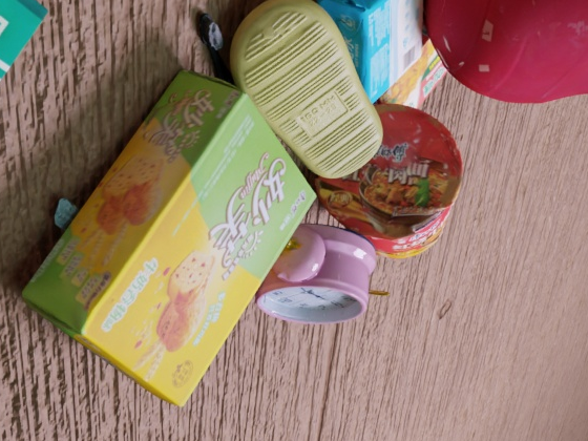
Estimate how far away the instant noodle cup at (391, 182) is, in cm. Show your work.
Opposite edges: (437, 120), (346, 228)
Physical span ≈ 13.9 cm
Apparent span = √((437 - 346)² + (228 - 120)²) = 141 px
Focal length ≈ 960 px
Depth = focal length × physical span / apparent span = 960 × 13.9 / 141 = 94.6 cm
